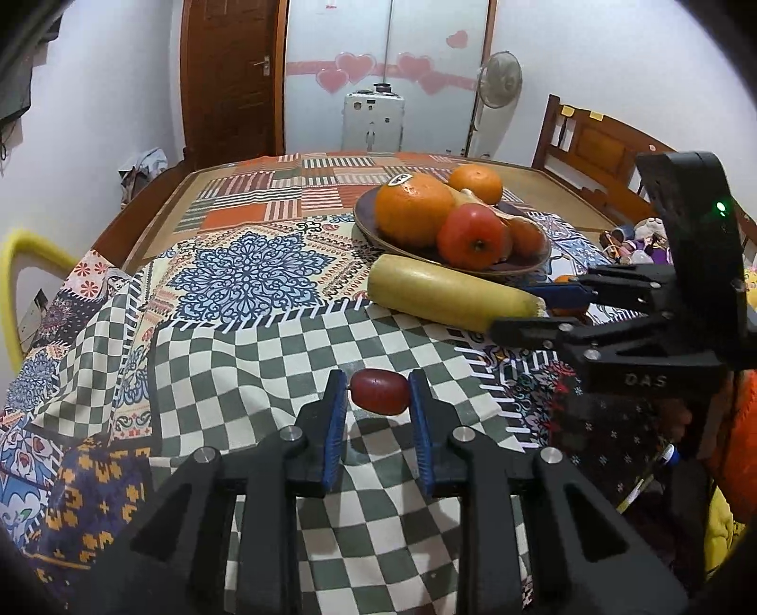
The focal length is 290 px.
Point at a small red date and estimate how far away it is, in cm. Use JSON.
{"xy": [379, 391], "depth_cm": 11.2}
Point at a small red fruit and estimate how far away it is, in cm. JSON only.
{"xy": [471, 240], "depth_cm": 18.1}
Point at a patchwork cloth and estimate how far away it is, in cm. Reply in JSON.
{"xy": [379, 547], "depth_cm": 8.6}
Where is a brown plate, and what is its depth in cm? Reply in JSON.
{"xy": [526, 265], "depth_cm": 22.0}
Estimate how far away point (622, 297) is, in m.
0.142
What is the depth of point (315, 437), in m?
0.079
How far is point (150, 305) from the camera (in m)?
0.188
